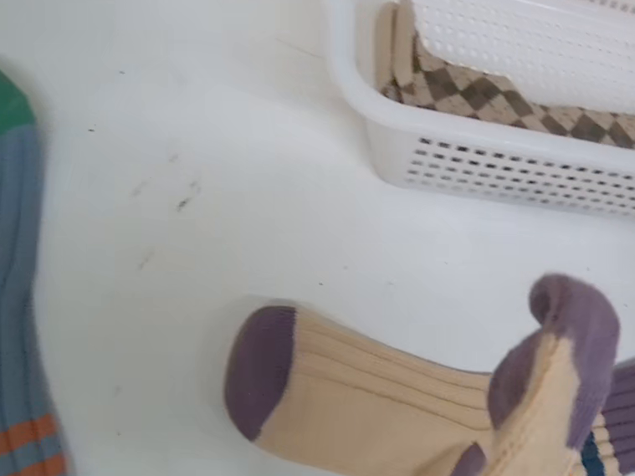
Need the farther of the point at (188, 95) and the point at (436, 375) from the camera.
point at (188, 95)
Need the farther of the point at (432, 174) and the point at (381, 118) from the camera.
point at (432, 174)
Need the farther of the point at (245, 69) and the point at (50, 472) from the camera.
point at (245, 69)
What distance separates the point at (504, 60) from the camera? Use millimeters. Leave out the unit.
442
